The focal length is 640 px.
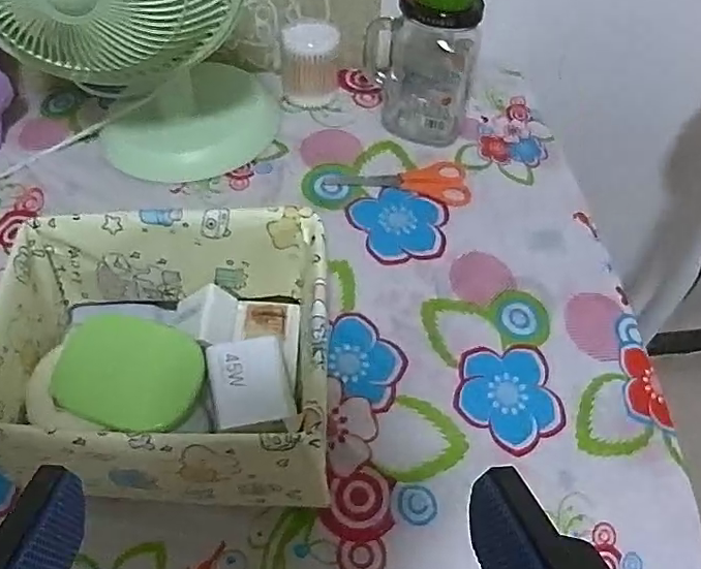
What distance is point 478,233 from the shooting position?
1.699 ft

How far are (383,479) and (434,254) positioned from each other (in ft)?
0.629

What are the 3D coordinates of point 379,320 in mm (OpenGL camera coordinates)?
(21, -26, -459)

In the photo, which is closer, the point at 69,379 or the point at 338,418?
the point at 69,379

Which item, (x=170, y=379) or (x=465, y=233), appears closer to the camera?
(x=170, y=379)

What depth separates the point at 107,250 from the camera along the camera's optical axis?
387 mm

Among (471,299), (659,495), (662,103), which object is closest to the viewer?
(659,495)

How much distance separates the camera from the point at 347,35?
0.641m

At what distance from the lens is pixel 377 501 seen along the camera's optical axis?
0.375 meters

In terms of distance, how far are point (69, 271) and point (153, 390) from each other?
4.77 inches

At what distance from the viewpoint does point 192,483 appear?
0.322 m

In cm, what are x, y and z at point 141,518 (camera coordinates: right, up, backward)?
(-12.6, -14.4, -35.7)

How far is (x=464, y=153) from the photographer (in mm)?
582

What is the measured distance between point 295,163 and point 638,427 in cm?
36.0

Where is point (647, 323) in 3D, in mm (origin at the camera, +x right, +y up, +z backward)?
(472, -57, -927)

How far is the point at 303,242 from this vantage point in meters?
0.390

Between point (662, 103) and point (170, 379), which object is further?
point (662, 103)

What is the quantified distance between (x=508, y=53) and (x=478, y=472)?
490mm

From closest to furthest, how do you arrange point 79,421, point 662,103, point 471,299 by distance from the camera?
point 79,421, point 471,299, point 662,103

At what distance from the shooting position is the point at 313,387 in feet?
1.030

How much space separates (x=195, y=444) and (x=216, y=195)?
0.945 feet

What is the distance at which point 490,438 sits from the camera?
406 mm

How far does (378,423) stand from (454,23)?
1.048 feet
